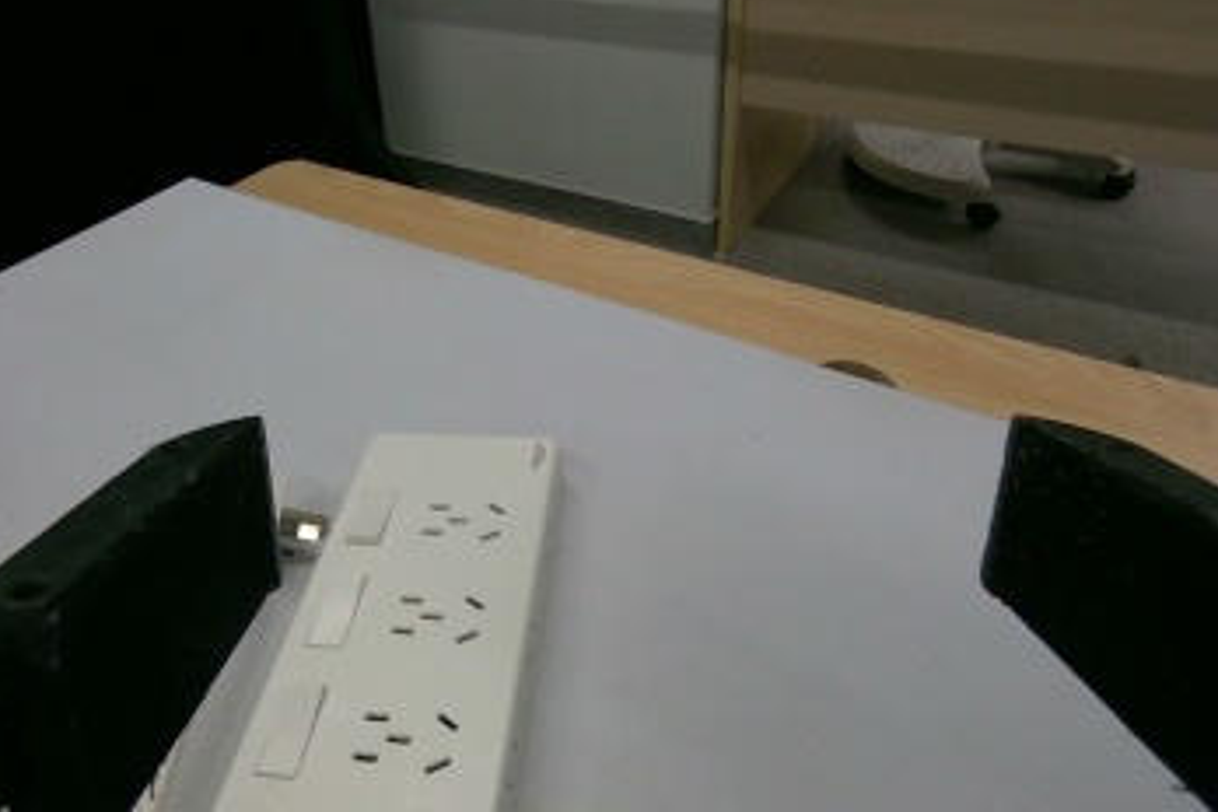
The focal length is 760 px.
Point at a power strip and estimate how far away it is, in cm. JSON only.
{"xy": [393, 712], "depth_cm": 24.3}
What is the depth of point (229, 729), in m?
0.268
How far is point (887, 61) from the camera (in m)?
1.268
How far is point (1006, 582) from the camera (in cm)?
8.9
